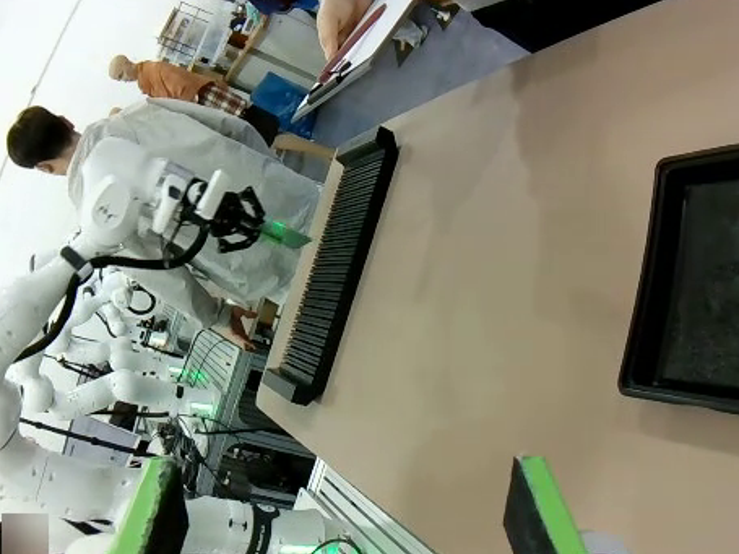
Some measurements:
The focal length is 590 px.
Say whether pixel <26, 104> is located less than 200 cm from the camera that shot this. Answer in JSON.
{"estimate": false}
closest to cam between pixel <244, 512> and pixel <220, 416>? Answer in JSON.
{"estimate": "pixel <244, 512>"}
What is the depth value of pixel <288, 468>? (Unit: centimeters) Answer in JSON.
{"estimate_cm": 255}
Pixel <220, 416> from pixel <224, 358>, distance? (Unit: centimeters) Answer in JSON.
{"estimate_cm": 26}
